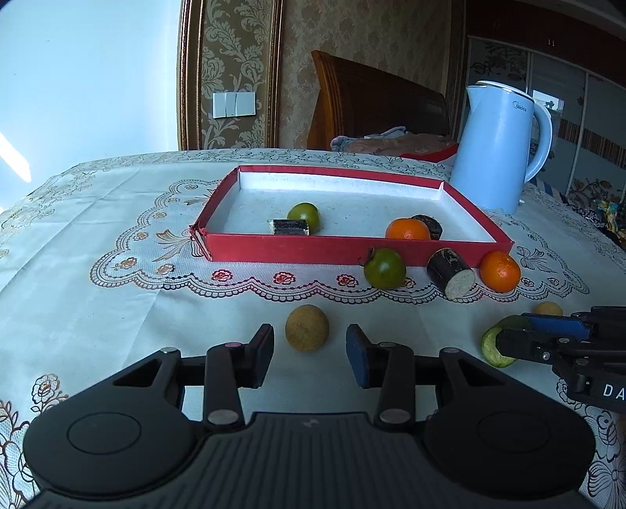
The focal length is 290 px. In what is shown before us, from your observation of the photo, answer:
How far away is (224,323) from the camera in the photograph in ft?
0.632

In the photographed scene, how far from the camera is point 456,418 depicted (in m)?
0.054

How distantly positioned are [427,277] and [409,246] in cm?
3.4

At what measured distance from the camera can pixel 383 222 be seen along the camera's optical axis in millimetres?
341

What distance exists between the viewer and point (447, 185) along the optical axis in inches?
15.78

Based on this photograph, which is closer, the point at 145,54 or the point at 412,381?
the point at 412,381

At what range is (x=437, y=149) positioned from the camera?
148.5cm

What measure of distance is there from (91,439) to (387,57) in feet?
6.610

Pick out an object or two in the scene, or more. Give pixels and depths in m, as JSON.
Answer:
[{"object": "tan fruit", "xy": [307, 328], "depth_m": 0.170}]

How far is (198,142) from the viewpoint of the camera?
33.65 inches

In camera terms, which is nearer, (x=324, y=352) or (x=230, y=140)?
(x=324, y=352)

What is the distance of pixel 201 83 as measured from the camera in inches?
30.17

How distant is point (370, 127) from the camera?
140.0 cm

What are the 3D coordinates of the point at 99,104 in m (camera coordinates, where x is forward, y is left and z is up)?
(0.604, 0.625, 0.460)

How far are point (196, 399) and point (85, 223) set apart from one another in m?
0.310

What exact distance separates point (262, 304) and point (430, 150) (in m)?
1.520

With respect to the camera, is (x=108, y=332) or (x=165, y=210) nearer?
(x=108, y=332)

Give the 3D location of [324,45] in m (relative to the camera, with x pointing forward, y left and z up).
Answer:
(1.105, -0.067, 1.008)
